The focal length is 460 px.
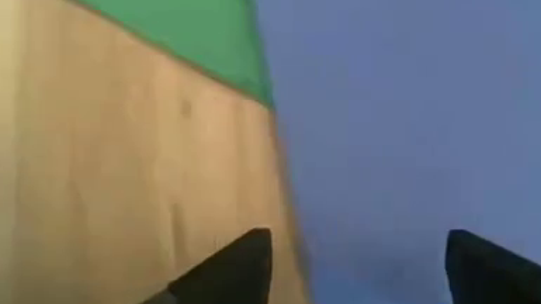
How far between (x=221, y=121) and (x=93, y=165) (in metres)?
0.031

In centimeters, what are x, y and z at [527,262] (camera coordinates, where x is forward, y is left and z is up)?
(7.8, -4.8, -2.0)

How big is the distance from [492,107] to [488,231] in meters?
0.037

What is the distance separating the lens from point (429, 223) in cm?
11.7

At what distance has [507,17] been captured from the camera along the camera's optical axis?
13.6 cm

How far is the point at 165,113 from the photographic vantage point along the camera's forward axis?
0.115 metres

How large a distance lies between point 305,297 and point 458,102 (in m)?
0.070

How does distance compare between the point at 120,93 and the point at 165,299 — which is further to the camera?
the point at 120,93

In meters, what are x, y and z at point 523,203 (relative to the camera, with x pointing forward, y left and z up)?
(0.122, -0.072, -0.015)

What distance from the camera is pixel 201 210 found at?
11.0cm

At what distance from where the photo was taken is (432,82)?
128 mm

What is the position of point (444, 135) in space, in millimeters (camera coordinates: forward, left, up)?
(124, -49, 5)

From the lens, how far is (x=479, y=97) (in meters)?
0.128

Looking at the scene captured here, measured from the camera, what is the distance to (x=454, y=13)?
134mm

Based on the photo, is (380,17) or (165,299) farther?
(380,17)

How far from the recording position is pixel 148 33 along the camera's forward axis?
4.80 inches

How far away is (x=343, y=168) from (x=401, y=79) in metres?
0.032

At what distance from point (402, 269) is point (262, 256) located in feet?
0.149

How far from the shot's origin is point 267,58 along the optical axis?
124 millimetres

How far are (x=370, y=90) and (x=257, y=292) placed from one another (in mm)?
66

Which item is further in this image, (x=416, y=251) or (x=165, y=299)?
(x=416, y=251)
